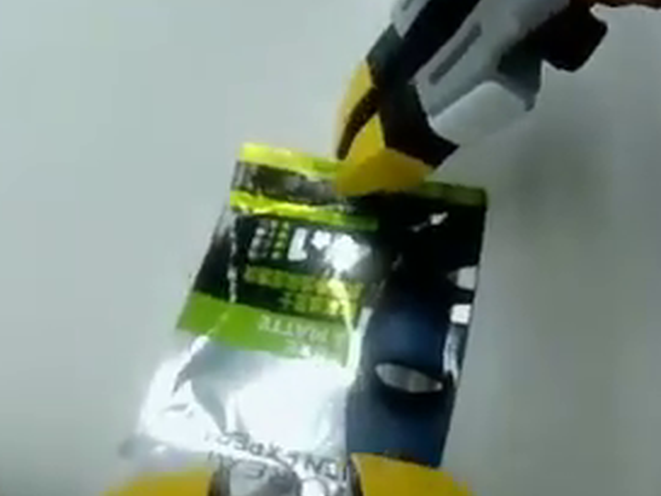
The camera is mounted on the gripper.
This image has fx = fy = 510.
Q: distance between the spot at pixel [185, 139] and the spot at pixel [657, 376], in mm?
Best guess: 261 mm.

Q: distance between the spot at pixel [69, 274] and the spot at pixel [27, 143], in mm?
Best guess: 110 mm.

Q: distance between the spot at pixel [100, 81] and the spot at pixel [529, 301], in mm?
Best guess: 282 mm.

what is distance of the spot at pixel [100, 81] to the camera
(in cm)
That's 29.6 cm.

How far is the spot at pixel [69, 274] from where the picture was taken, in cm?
Close to 22.9 cm.

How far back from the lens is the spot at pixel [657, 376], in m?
0.185 m or so.

